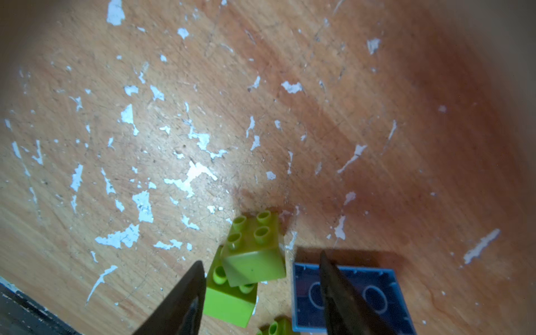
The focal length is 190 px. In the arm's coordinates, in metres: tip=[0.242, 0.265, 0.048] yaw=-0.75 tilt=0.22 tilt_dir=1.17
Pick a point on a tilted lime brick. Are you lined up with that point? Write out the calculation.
Tilted lime brick: pixel (252, 260)
Going straight down, the gripper lands at: (264, 264)
Gap right in the picture ≈ -0.006 m
Gap up in the picture ≈ 0.002 m
Picture right, in the arm's axes = (cos(yaw), sin(yaw)) = (cos(-0.75), sin(-0.75)) = (0.732, -0.682)
Picture up, in the arm's axes = (-sin(yaw), cos(yaw)) = (0.682, 0.732)
Move = gap right × picture right + gap up × picture up = -0.006 × (0.732, -0.682) + 0.002 × (0.682, 0.732) = (-0.003, 0.006) m
New position = tip + move = (0.242, 0.265) + (-0.003, 0.006) = (0.239, 0.271) m
Length of the move = √((-0.003)² + 0.006²) = 0.007 m
Lined up (within 0.02 m)? 0.007 < 0.02, so yes
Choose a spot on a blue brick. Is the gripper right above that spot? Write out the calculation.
Blue brick: pixel (304, 290)
Going straight down, the gripper lands at: (264, 264)
Gap right in the picture ≈ 0.025 m
Gap up in the picture ≈ -0.026 m
Picture right, in the arm's axes = (cos(yaw), sin(yaw)) = (cos(-0.75), sin(-0.75)) = (0.732, -0.682)
Picture up, in the arm's axes = (-sin(yaw), cos(yaw)) = (0.682, 0.732)
Move = gap right × picture right + gap up × picture up = 0.025 × (0.732, -0.682) + (-0.026) × (0.682, 0.732) = (0.001, -0.036) m
New position = tip + move = (0.242, 0.265) + (0.001, -0.036) = (0.243, 0.229) m
Length of the move = √(0.001² + (-0.036)²) = 0.036 m
Lined up (within 0.02 m)? 0.036 ≥ 0.02, so no
